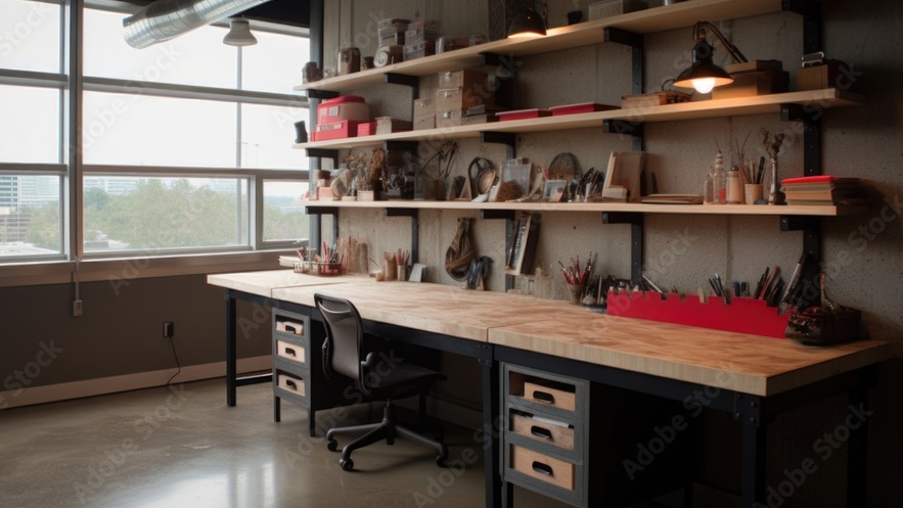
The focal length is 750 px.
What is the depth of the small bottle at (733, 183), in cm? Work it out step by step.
Endpoints: (734, 167), (734, 204)
Physical span ≈ 14.1 cm
Span in pixels = 204 - 167 = 37 px
Depth = focal length × physical span / span in pixels = 750 × 14.1 / 37 = 285.8 cm
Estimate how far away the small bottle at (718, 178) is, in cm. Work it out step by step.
Endpoints: (720, 151), (720, 204)
Physical span ≈ 21.2 cm
Span in pixels = 204 - 151 = 53 px
Depth = focal length × physical span / span in pixels = 750 × 21.2 / 53 = 300.0 cm
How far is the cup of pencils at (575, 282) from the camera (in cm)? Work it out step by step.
Endpoints: (577, 256), (577, 305)
Physical span ≈ 23.2 cm
Span in pixels = 305 - 256 = 49 px
Depth = focal length × physical span / span in pixels = 750 × 23.2 / 49 = 355.1 cm
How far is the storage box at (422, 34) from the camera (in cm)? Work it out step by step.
Endpoints: (404, 34), (439, 29)
Physical span ≈ 21.0 cm
Span in pixels = √((439 - 404)² + (34 - 29)²) = 35 px
Depth = focal length × physical span / span in pixels = 750 × 21.0 / 35 = 450.0 cm
